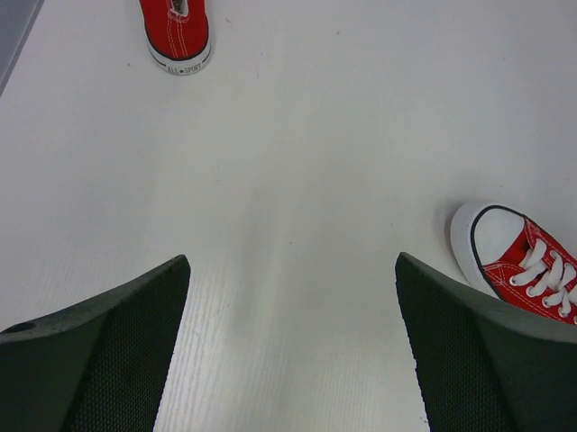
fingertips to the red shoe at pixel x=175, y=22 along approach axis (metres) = 0.26
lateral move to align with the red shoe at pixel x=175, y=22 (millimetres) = left 107
